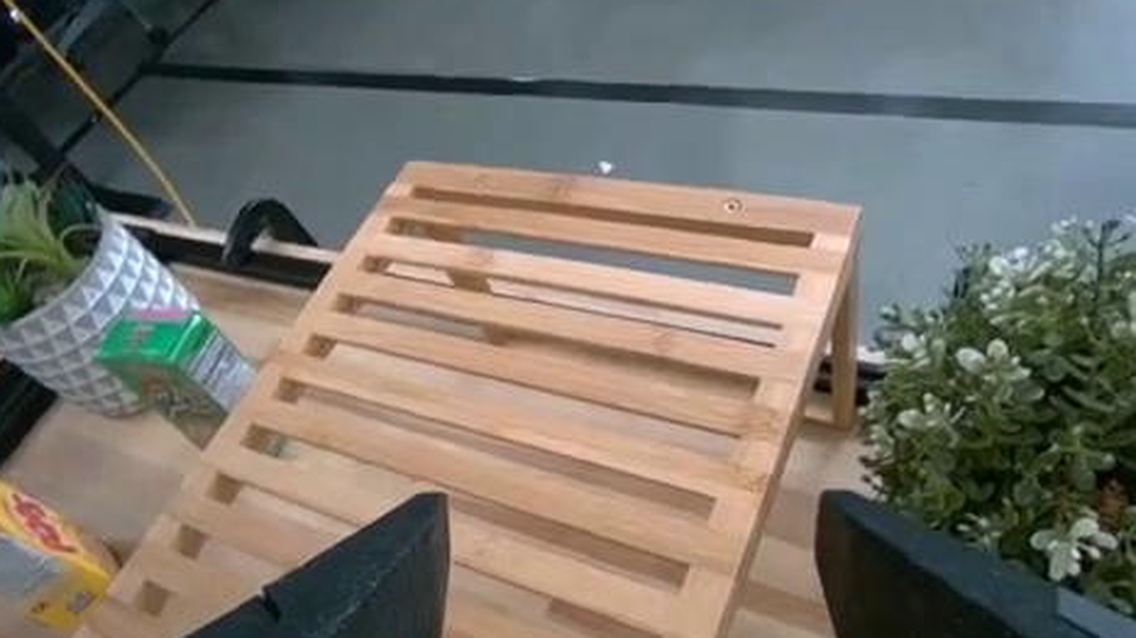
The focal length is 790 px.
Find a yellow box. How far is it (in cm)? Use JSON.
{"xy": [1, 543], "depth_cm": 45.7}
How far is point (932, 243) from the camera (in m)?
1.573
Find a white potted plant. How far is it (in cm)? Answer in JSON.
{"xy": [50, 265], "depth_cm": 56.6}
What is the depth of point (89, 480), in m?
0.629
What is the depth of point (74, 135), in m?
2.925
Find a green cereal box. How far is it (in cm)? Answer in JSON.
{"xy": [174, 360], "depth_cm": 50.0}
